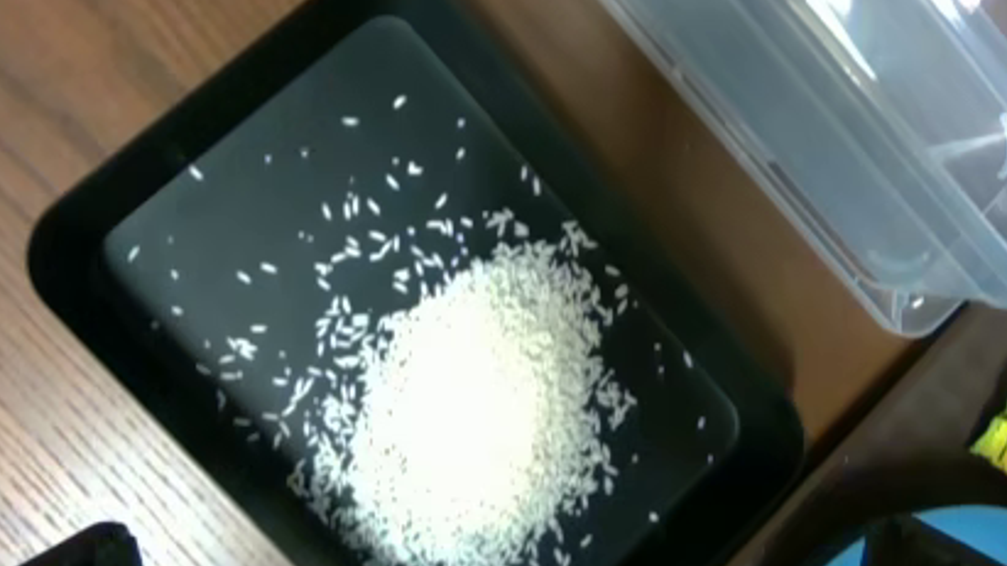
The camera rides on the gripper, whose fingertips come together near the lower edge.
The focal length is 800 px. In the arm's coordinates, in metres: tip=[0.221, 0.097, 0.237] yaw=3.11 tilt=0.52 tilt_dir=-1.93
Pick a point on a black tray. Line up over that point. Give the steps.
Black tray: pixel (199, 207)
Going straight down, the gripper lands at: (388, 378)
Offset right in the picture: about -0.078 m
Offset up in the picture: about 0.071 m
Picture right, in the arm's axes = (cos(yaw), sin(yaw)) = (cos(3.11), sin(3.11)) = (-1.000, 0.032)
Picture up, in the arm's axes = (-sin(yaw), cos(yaw)) = (-0.032, -1.000)
Move = offset right * picture right + offset up * picture up = -0.078 * (-1.000, 0.032) + 0.071 * (-0.032, -1.000) = (0.076, -0.073) m
New position = tip + move = (0.221, 0.097) + (0.076, -0.073) = (0.297, 0.024) m
Length of the move = sqrt(0.076^2 + (-0.073)^2) = 0.105 m
Already lined up (within 0.02 m)? 0.105 >= 0.02, so no
